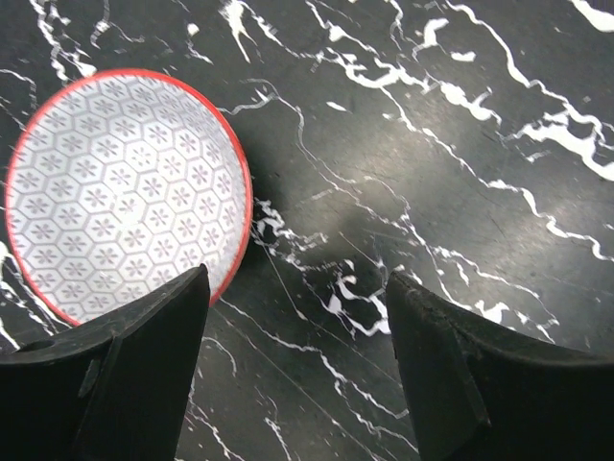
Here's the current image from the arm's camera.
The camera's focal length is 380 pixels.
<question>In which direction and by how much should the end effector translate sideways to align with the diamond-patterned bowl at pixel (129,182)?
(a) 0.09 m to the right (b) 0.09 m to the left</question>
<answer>b</answer>
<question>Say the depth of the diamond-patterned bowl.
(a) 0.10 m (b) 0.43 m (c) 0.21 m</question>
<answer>c</answer>
